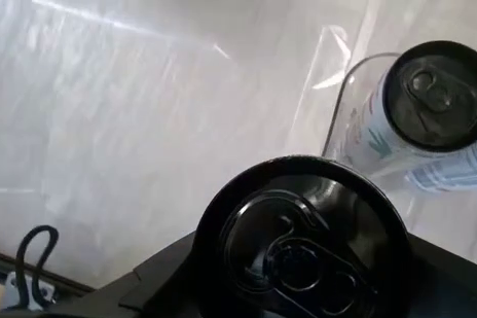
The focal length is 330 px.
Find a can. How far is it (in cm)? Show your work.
Position in the image: (427, 112)
Edges: (394, 63), (439, 158)
Size in the image = √((439 - 394)² + (158 - 63)²) = 105 px
Real size ≈ 4.7 cm
Depth = focal length × real size / size in the image = 330 × 4.7 / 105 = 14.8 cm
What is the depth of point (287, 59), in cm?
31.9
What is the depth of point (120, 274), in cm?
32.6
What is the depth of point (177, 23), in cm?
32.8
